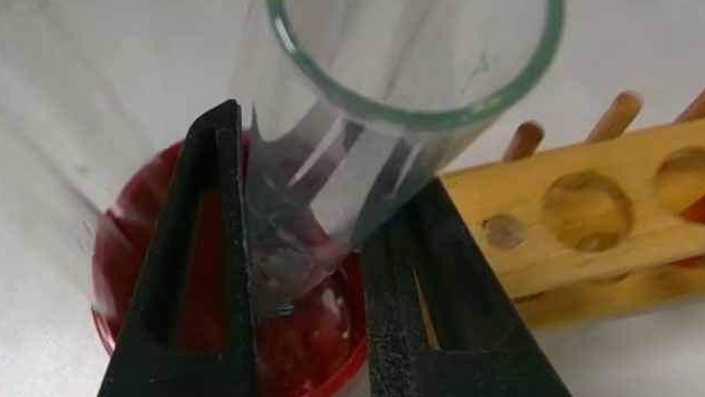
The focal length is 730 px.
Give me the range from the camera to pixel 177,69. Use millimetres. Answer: approximately 317 millimetres
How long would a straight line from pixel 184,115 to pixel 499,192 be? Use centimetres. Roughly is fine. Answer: approximately 16 centimetres
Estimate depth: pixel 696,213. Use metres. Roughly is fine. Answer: approximately 0.21 metres
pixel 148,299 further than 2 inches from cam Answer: yes
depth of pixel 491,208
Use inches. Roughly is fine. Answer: approximately 8 inches
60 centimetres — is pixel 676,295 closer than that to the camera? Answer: yes
